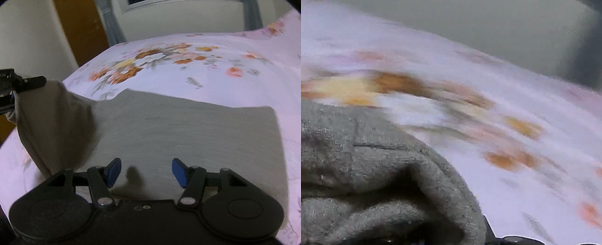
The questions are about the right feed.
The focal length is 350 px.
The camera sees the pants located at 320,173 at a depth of 10.4 cm.
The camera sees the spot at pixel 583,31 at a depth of 194.8 cm.
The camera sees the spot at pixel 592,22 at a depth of 189.7 cm.
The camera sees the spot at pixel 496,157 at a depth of 52.8 cm.
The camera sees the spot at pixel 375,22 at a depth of 103.0 cm.
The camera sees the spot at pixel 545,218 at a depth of 43.1 cm.
